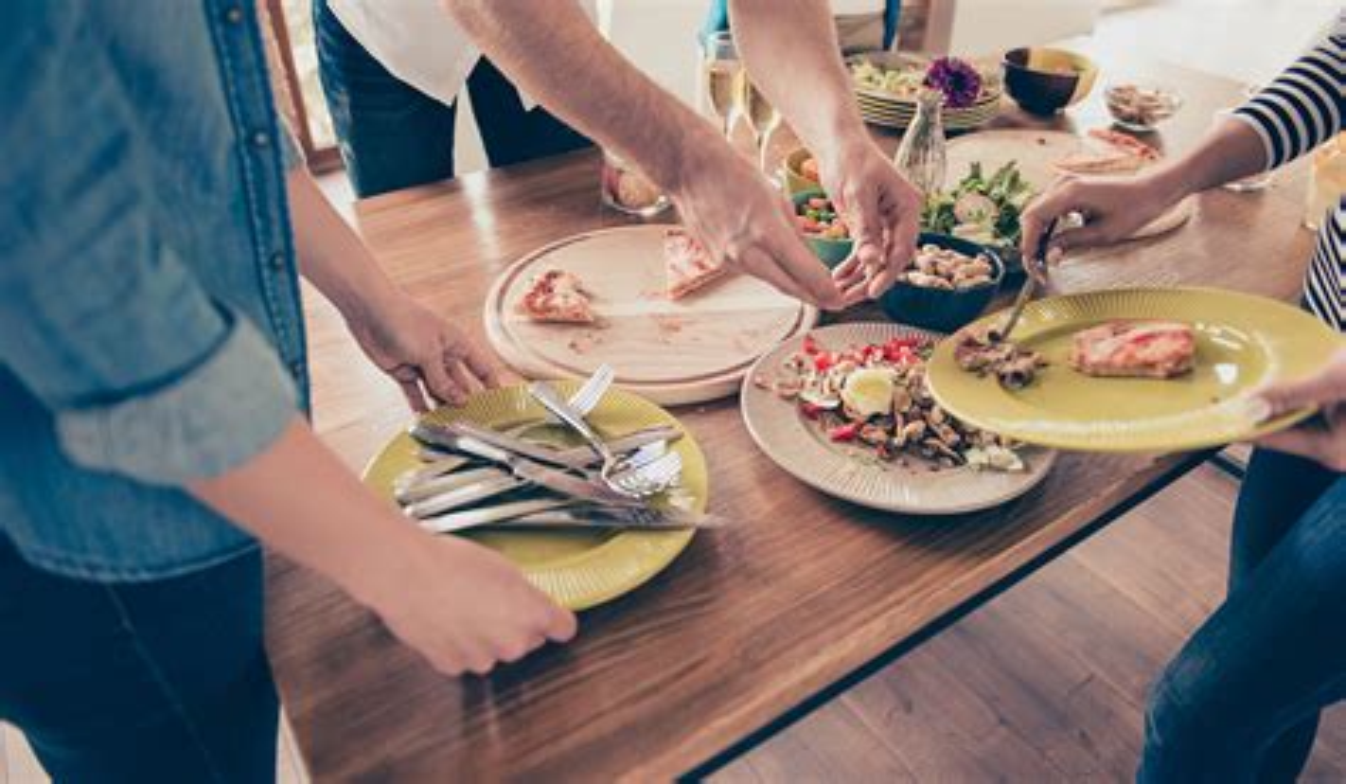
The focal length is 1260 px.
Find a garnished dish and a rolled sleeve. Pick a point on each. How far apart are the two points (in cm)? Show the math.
Garnished dish: at (884, 404), depth: about 107.7 cm
Rolled sleeve: at (188, 418), depth: about 69.8 cm
Difference in the image plane: about 44.7 cm
Depth difference = 107.7 - 69.8 = 37.9 cm
Distance = sqrt(difference in the image plane^2 + depth difference^2) = sqrt(44.7^2 + 37.9^2) = 58.6 cm
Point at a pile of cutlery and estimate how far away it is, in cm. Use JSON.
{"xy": [543, 472], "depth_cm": 96.4}
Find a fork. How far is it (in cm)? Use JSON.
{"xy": [592, 441], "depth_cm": 101.5}
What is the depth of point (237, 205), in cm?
82.7
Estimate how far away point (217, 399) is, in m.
0.70
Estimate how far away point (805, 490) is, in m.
1.04
